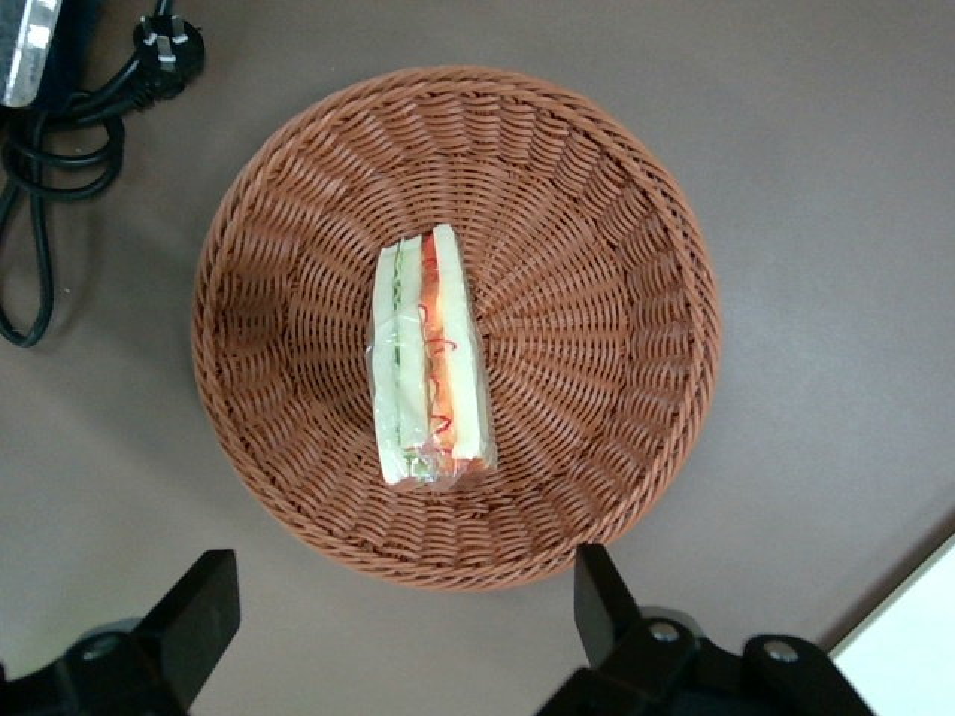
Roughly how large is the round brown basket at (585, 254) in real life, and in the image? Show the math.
Real size ~ 28.8 cm
Opposite edges: (194, 328), (716, 328)
Apparent size = 716 - 194 = 522 px
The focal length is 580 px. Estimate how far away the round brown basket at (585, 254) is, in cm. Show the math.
Depth = focal length * real size / apparent size = 580 * 28.8 / 522 = 32.0 cm
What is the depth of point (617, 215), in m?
0.329
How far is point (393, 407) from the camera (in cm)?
27.0
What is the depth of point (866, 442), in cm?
37.6
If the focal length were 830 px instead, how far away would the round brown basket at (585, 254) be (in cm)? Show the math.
Depth = focal length * real size / apparent size = 830 * 28.8 / 522 = 45.8 cm
